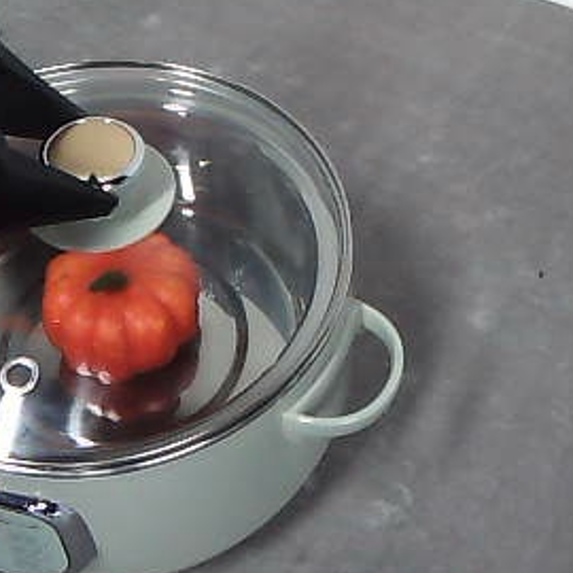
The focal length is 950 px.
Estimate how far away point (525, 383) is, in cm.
58.1
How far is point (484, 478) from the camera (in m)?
0.54
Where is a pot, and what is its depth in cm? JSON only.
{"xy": [185, 501], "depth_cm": 41.7}
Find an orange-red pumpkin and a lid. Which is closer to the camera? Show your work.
Orange-red pumpkin: pixel (119, 304), depth ~ 47.0 cm
Lid: pixel (251, 200), depth ~ 54.2 cm
Compare the depths: 47.0 < 54.2
Closer: orange-red pumpkin
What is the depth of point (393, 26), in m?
0.81
